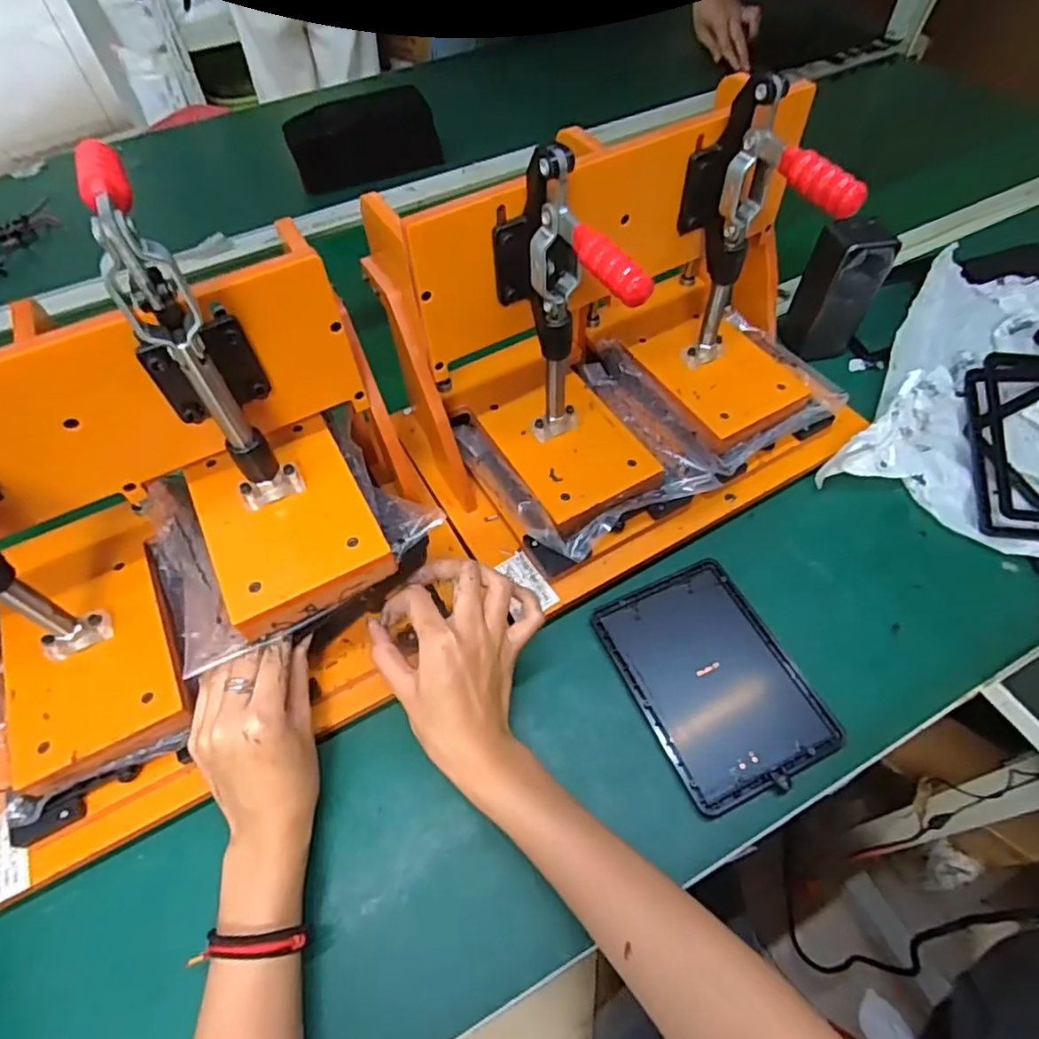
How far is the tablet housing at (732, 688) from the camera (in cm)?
46.0
